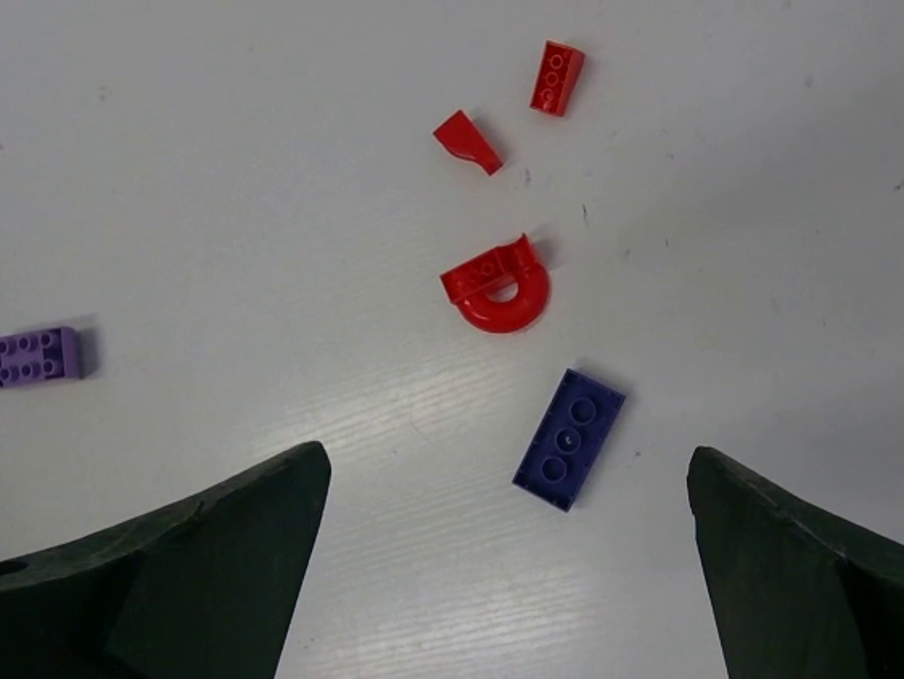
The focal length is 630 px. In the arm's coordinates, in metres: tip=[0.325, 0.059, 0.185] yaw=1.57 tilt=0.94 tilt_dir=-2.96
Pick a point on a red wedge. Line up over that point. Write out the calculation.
Red wedge: at (468, 142)
Where the gripper would land: (604, 435)
Gap right in the picture ≈ -0.067 m
Gap up in the picture ≈ 0.150 m
Picture right, in the arm's axes = (cos(yaw), sin(yaw)) = (cos(1.57), sin(1.57)) = (0.001, 1.000)
Picture up, in the arm's axes = (-sin(yaw), cos(yaw)) = (-1.000, 0.001)
Move = gap right * picture right + gap up * picture up = -0.067 * (0.001, 1.000) + 0.150 * (-1.000, 0.001) = (-0.150, -0.067) m
Goal = tip + move = (0.325, 0.059) + (-0.150, -0.067) = (0.175, -0.008) m
Length of the move = sqrt((-0.150)^2 + (-0.067)^2) = 0.164 m
Lined up already (within 0.02 m)? 0.164 >= 0.02, so no
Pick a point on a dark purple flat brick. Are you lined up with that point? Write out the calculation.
Dark purple flat brick: at (570, 438)
Where the gripper would land: (604, 435)
Gap right in the picture ≈ -0.017 m
Gap up in the picture ≈ -0.001 m
Picture right, in the arm's axes = (cos(yaw), sin(yaw)) = (cos(1.57), sin(1.57)) = (0.001, 1.000)
Picture up, in the arm's axes = (-sin(yaw), cos(yaw)) = (-1.000, 0.001)
Move = gap right * picture right + gap up * picture up = -0.017 * (0.001, 1.000) + (-0.001) * (-1.000, 0.001) = (0.001, -0.017) m
Goal = tip + move = (0.325, 0.059) + (0.001, -0.017) = (0.326, 0.042) m
Length of the move = sqrt(0.001^2 + (-0.017)^2) = 0.017 m
Lined up (within 0.02 m)? 0.017 < 0.02, so yes
